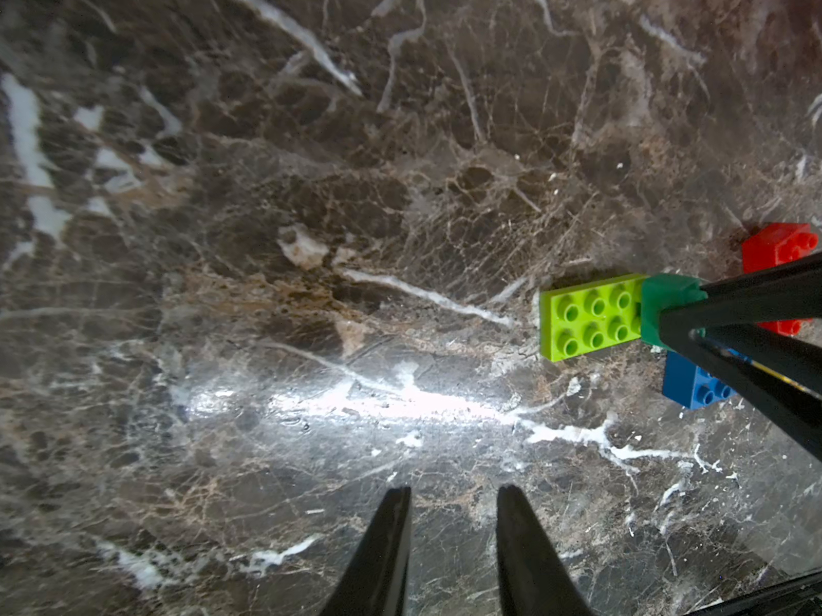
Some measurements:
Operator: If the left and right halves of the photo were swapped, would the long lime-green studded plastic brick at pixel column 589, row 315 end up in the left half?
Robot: yes
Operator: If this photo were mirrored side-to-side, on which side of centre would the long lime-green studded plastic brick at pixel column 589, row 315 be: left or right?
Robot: left
